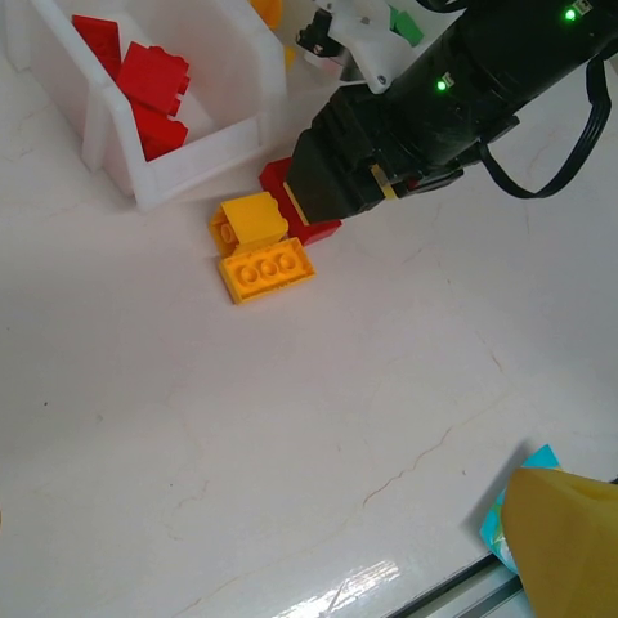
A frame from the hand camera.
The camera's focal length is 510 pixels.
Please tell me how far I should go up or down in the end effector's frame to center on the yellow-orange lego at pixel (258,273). 5.4 cm down
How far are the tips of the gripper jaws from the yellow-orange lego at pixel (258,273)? 25.4 cm
